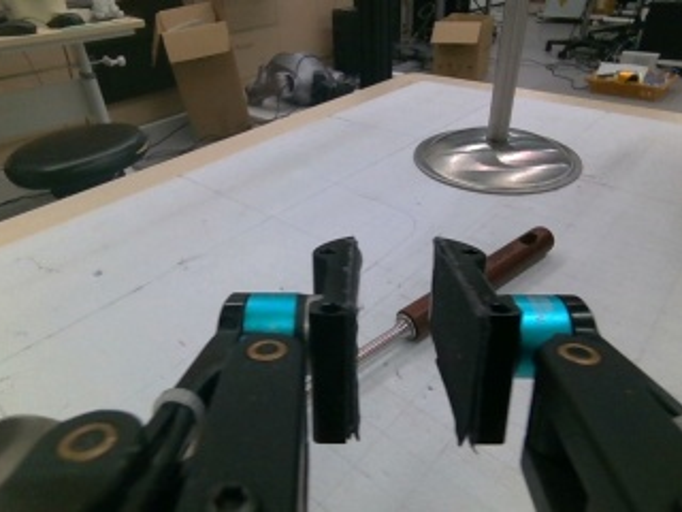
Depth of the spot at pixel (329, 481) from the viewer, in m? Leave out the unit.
0.181
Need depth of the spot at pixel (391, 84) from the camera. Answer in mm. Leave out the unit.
717
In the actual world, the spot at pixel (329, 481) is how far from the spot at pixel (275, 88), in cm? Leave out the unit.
256.8
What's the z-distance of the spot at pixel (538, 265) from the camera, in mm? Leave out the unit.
290
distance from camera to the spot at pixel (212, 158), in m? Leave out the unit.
0.459
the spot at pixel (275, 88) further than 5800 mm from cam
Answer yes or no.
no
